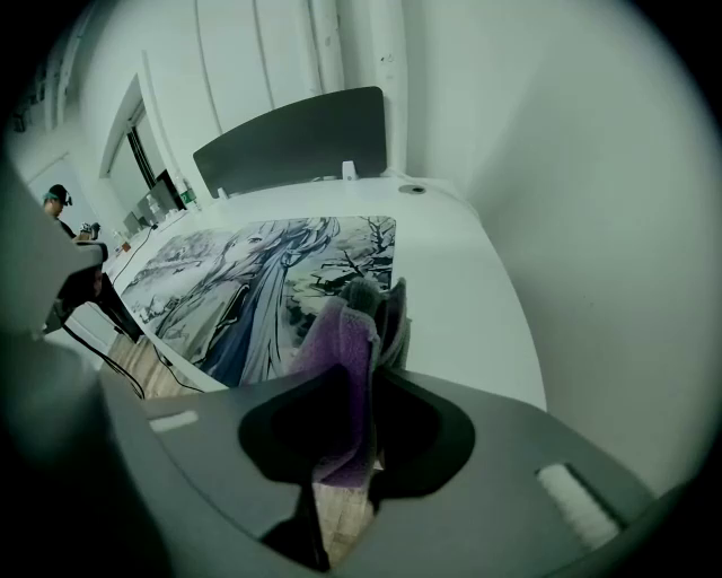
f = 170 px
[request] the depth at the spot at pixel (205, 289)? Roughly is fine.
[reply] 212 mm
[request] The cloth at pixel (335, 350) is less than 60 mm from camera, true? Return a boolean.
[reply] false
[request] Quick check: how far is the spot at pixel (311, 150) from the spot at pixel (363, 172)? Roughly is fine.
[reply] 173 mm
